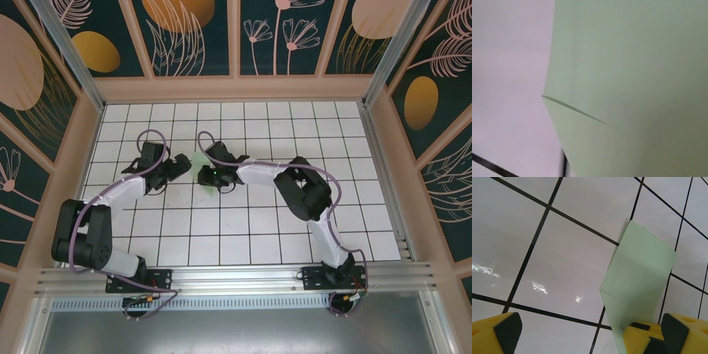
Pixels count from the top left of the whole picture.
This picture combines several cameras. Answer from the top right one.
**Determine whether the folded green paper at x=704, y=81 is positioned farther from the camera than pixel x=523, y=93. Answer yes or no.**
no

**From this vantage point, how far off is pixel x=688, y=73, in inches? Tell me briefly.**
The depth of pixel x=688, y=73 is 3.3 inches.

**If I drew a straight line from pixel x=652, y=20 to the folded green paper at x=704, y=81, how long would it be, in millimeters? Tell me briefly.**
Measured in 3D, the distance from pixel x=652, y=20 to the folded green paper at x=704, y=81 is 24 millimeters.

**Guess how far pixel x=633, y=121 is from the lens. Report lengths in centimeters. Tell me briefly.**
Pixel x=633, y=121 appears at a camera distance of 9.5 centimeters.

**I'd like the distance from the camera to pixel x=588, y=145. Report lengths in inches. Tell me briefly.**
The estimated depth of pixel x=588, y=145 from the camera is 4.2 inches.

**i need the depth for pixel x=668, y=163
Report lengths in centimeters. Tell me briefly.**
Pixel x=668, y=163 sits 8.7 centimeters from the camera.

